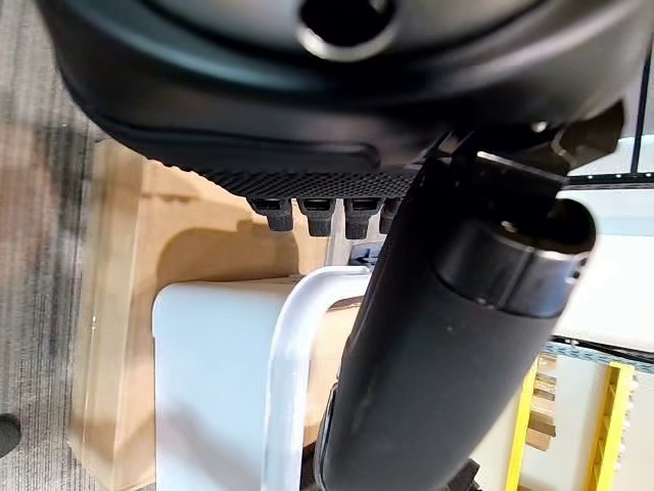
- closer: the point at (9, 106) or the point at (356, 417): the point at (356, 417)
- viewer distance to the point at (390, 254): 6.5 cm
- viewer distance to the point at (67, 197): 45.7 cm
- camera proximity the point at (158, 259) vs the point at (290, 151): the point at (290, 151)
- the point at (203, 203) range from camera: 45.1 cm
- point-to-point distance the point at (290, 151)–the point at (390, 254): 2.8 cm
